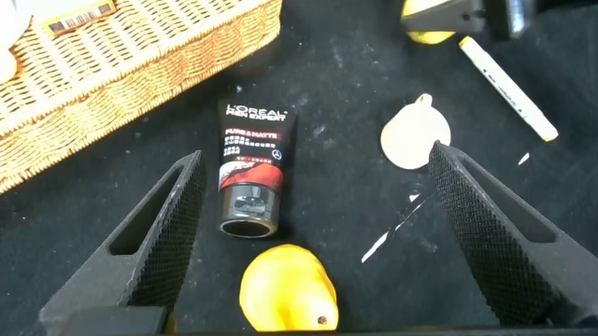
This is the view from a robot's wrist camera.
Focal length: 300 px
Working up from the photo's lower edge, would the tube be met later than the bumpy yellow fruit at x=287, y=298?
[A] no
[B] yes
[B] yes
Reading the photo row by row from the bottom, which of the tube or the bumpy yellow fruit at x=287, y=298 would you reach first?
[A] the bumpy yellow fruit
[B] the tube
[A] the bumpy yellow fruit
